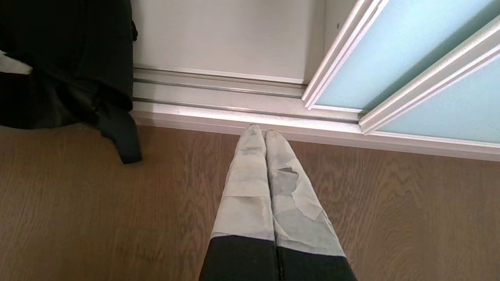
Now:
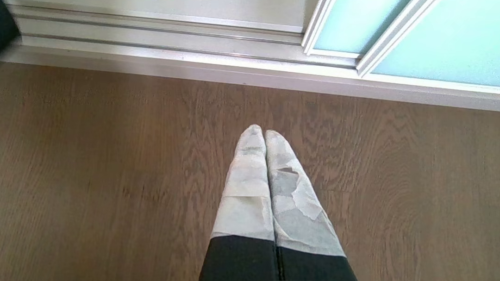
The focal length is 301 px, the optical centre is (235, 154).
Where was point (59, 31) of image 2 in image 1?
hidden
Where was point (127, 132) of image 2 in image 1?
[121, 186]
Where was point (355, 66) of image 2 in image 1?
[358, 121]
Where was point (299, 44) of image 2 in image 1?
[299, 97]
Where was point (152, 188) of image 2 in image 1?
[146, 246]
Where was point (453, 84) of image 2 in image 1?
[459, 140]
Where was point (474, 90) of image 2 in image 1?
[482, 146]
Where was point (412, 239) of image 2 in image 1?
out of view
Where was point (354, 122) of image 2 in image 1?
[356, 175]
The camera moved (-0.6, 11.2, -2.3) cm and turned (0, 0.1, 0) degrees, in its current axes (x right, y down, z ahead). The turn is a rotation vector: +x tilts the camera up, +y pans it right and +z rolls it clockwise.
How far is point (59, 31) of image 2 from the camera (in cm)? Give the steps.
Same point in image 1: hidden, so can't triangulate
Estimated depth: about 60.2 cm
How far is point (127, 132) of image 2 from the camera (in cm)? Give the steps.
Same point in image 1: (121, 186)
Lens distortion: small
With the camera's turn undone = (121, 186) rotated by (0, -0.1, 0) degrees = (120, 186)
Disparity in y = 186 - 132 = 54 px
Pixels from centre = 186 - 154 = 32 px
Depth = (focal length * move down - pixels from centre * move ahead) / disparity = (301 * 11.2 - 32 * (-2.3)) / 54 = (3371.2 - (-73.6)) / 54 = 3444.8 / 54 = 63.8 cm
